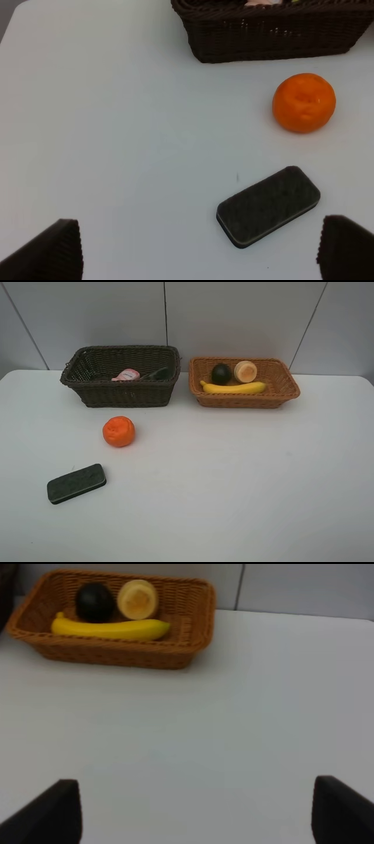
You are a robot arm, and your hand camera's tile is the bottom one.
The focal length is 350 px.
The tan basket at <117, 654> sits 42.8 cm from the gripper's fingertips.
